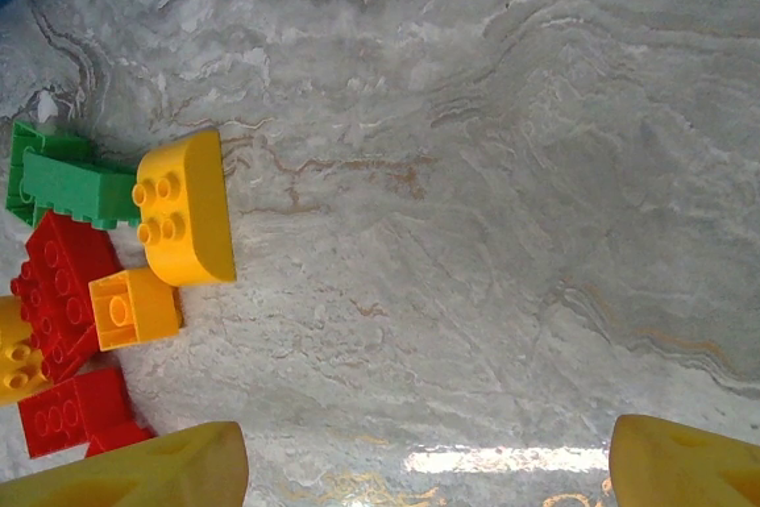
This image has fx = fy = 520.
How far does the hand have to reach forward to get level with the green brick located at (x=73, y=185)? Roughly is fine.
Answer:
Roughly 14 cm ahead of the tips.
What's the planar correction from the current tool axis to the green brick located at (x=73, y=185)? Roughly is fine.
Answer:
15 cm to the left and 0 cm up.
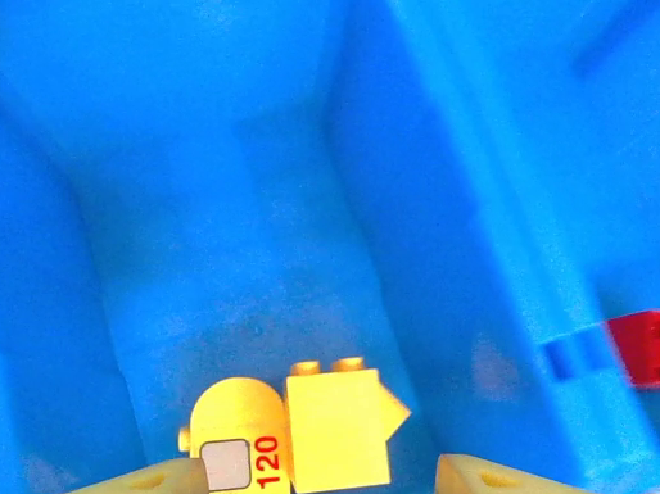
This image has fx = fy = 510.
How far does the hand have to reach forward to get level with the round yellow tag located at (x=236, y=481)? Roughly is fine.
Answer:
Roughly 7 cm ahead of the tips.
